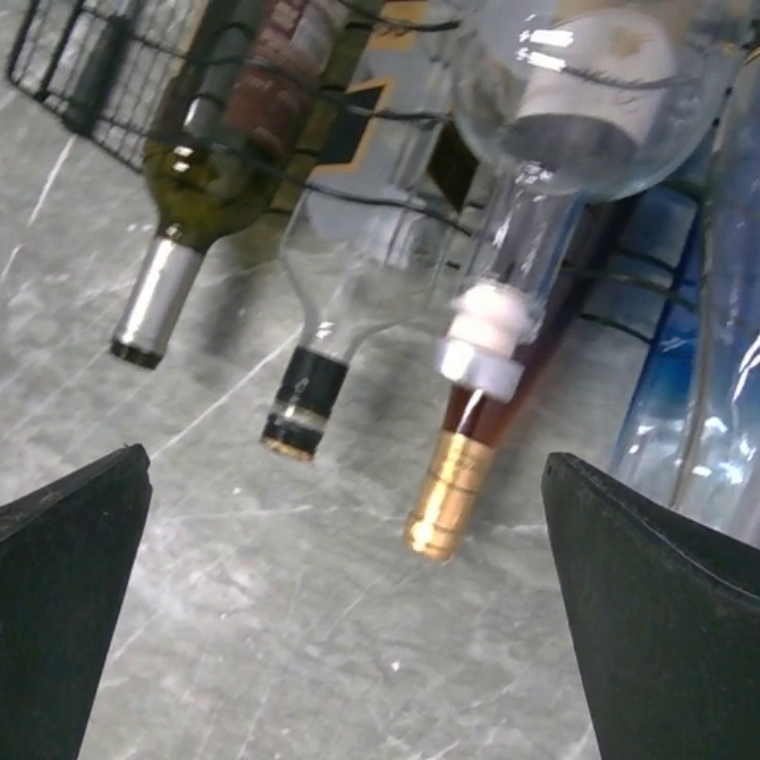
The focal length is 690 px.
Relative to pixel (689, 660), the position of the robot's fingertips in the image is higher.
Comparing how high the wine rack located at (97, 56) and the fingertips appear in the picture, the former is higher.
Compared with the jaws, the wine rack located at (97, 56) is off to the left.
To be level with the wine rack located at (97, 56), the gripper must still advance 0.356 metres.
